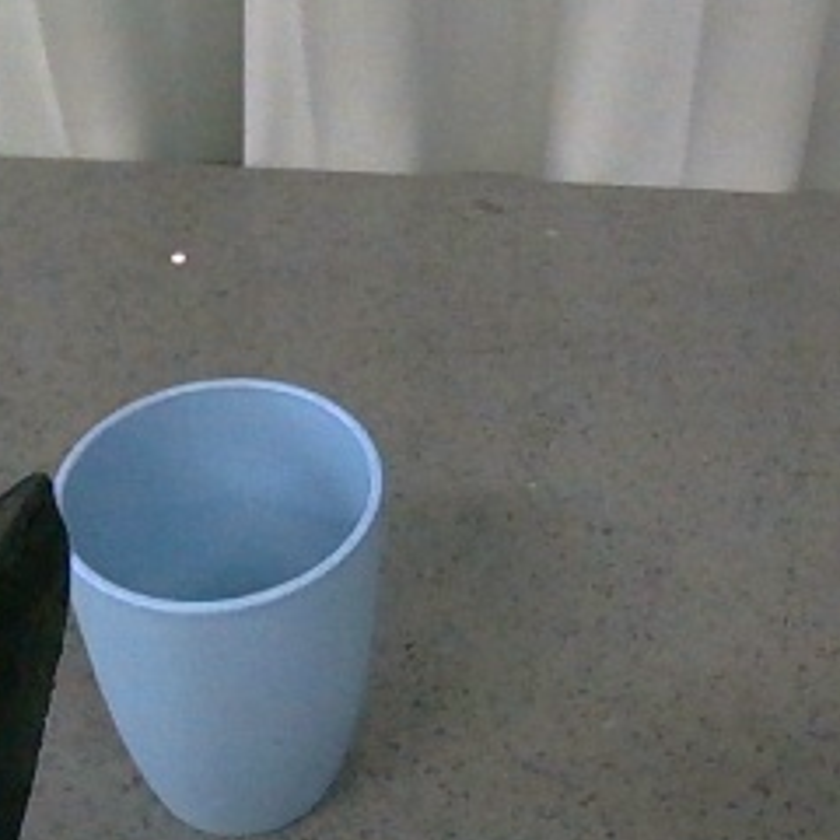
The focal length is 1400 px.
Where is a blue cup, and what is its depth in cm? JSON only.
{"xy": [222, 502], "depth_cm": 38.5}
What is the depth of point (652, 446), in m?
0.517
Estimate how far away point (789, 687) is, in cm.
42.1
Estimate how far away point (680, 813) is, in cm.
38.2
